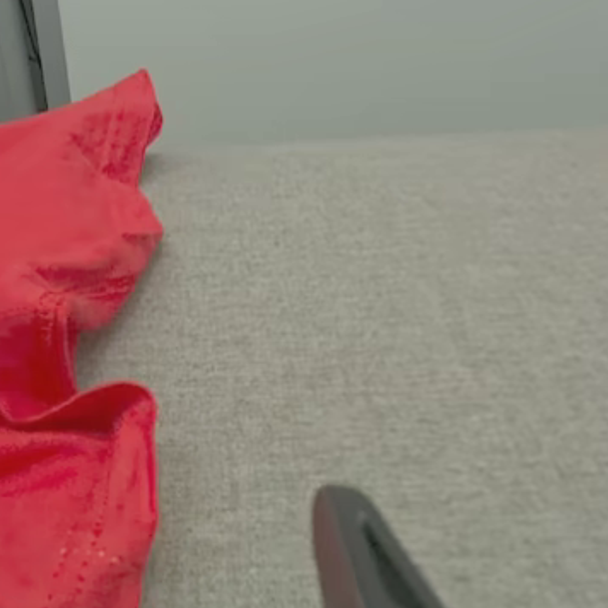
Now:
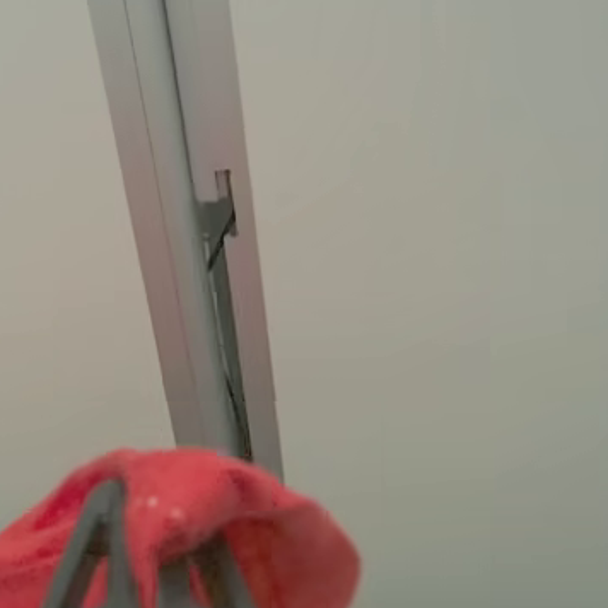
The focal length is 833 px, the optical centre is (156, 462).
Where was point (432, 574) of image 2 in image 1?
[215, 137]
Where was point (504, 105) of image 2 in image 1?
out of view
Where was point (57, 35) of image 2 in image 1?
out of view
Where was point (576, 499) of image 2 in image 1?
[325, 53]
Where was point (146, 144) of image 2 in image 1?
out of view
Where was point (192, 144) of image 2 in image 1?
out of view
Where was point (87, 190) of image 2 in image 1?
out of view
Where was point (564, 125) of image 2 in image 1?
out of view
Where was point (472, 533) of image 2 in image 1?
[245, 93]
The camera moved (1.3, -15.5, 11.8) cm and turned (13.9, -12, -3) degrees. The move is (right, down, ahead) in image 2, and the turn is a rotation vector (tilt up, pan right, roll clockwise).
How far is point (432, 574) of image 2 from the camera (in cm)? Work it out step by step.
Match in image 1: (215, 137)
Lens distortion: small
With the camera's turn undone = (215, 137) rotated by (-13.9, 12, 3) degrees = (399, 354)
Parallax in y = 354 - 574 = -220 px
Pixels from centre = 354 - 462 = -108 px
Depth = (focal length * move down - pixels from centre * move ahead) / parallax = (833 * (-15.5) - (-108) * 11.8) / (-220) = (-12911.5 - (-1274.4)) / (-220) = -11637.1 / (-220) = 52.9 cm
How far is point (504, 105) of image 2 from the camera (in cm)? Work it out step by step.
Match in image 1: out of view, so can't triangulate
Depth by eye ~ 38.6 cm
